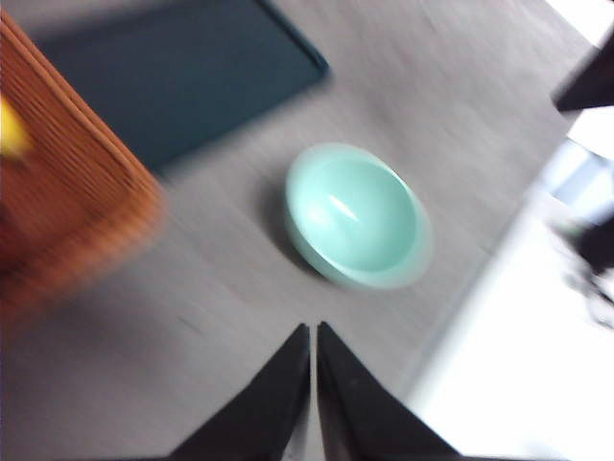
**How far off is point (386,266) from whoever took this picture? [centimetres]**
36.4

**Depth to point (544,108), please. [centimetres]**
65.2

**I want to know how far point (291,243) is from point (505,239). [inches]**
10.1

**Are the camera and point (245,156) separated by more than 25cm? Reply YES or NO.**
YES

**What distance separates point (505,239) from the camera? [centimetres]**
48.9

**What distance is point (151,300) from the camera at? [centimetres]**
31.9

